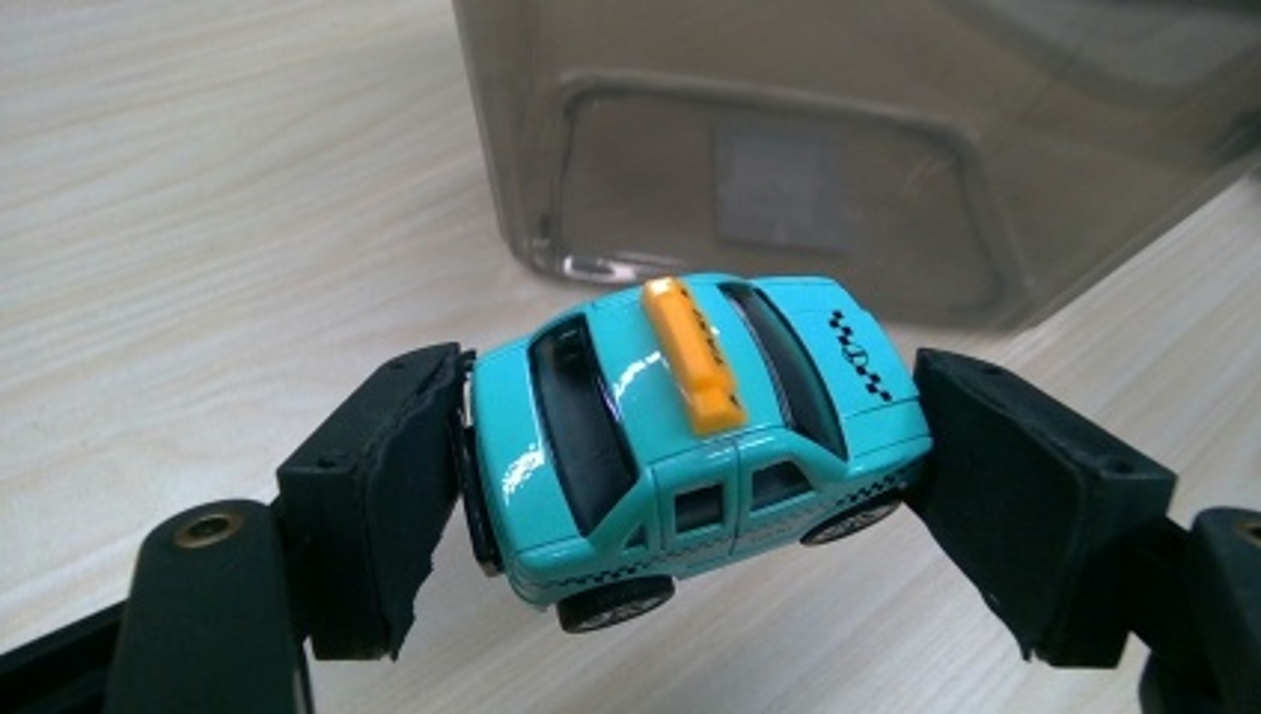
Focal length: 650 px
**the teal toy taxi how wide
Answer in mm. Roughly is fine. Tell me briefly.**
About 40 mm.

**How long does the teal toy taxi measure from end to end? Answer in mm. Roughly is fine. Tell me briefly.**
About 62 mm, I think.

**What's the depth to the teal toy taxi? Answer in mm. Roughly is fine. Tell me briefly.**
78 mm or so.

